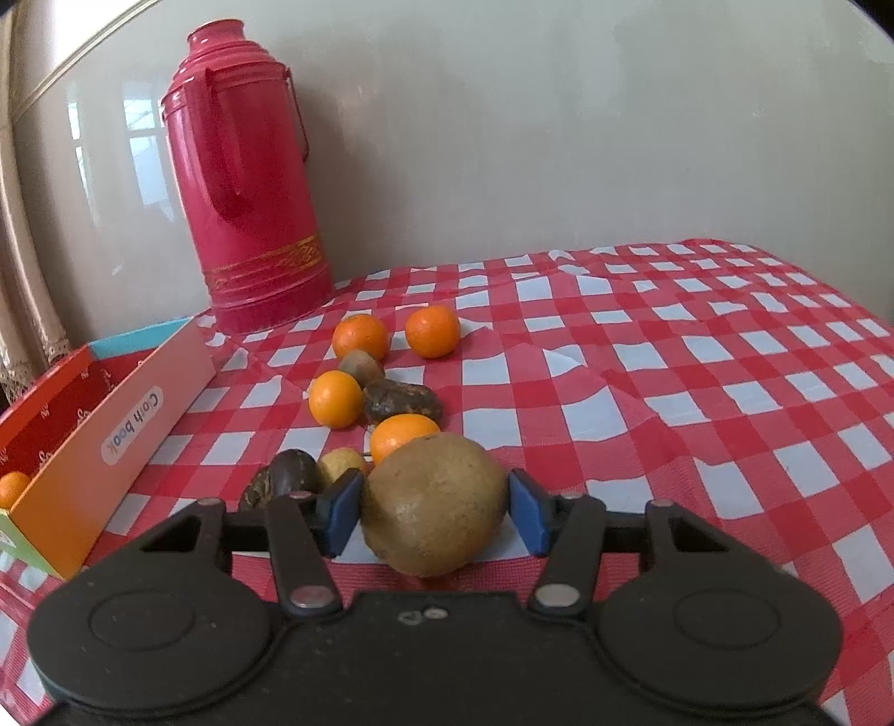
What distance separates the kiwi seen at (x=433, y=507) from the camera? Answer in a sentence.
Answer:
It's 0.121 m away.
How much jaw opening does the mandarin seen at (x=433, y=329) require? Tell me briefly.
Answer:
0.038 m
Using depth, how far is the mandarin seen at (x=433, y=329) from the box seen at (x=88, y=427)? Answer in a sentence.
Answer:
I'd say 0.238 m.
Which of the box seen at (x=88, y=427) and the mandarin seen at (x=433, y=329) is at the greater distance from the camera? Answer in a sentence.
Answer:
It would be the mandarin.
